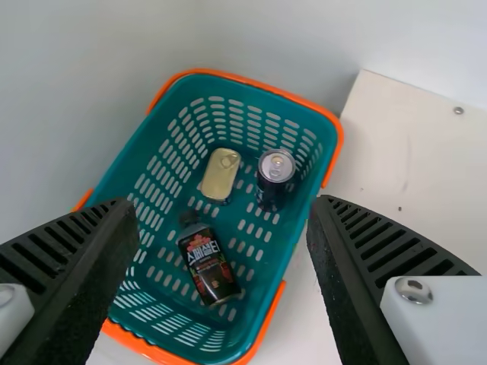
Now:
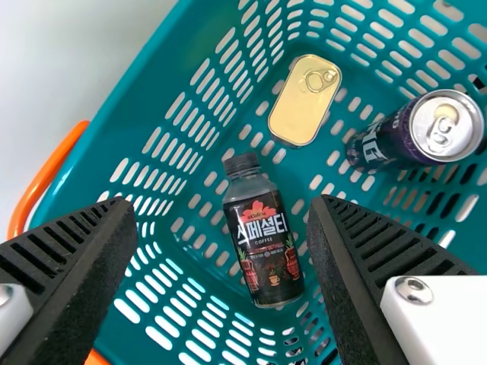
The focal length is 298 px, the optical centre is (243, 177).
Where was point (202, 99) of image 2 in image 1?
[156, 178]
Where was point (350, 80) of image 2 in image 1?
[251, 160]
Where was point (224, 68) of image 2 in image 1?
[167, 160]
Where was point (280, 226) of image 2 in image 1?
[214, 248]
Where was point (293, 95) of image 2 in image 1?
[213, 171]
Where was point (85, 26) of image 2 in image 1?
[88, 152]
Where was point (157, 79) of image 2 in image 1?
[128, 165]
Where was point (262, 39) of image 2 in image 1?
[189, 144]
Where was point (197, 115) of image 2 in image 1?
[154, 188]
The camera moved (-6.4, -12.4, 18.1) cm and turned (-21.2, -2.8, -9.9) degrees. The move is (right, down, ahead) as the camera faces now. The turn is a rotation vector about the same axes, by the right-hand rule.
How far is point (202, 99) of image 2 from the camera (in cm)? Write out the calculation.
Match in image 1: (156, 178)
Lens distortion: small
Corrected for the turn = (156, 178) rotated by (21.2, 2.8, 9.9) degrees = (177, 49)
Shift in y = 49 − 99 = -50 px
Pixels from centre = 49 − 177 = -128 px
Depth = (focal length × move down − pixels from centre × move ahead) ÷ shift = (298 × (-12.4) − (-128) × 18.1) ÷ (-50) = (-3695.2 − (-2316.8)) ÷ (-50) = -1378.4 ÷ (-50) = 27.6 cm
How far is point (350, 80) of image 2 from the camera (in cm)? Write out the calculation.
Match in image 1: (251, 160)
Lens distortion: small
Corrected for the turn = (251, 160) rotated by (21.2, 2.8, 9.9) degrees = (280, 45)
Shift in x = 280 − 350 = -70 px
Pixels from centre = 280 − 243 = 37 px
Depth = (focal length × move right − pixels from centre × move ahead) ÷ shift = (298 × (-6.4) − 37 × 18.1) ÷ (-70) = (-1907.2 − 669.7) ÷ (-70) = -2576.9 ÷ (-70) = 36.8 cm
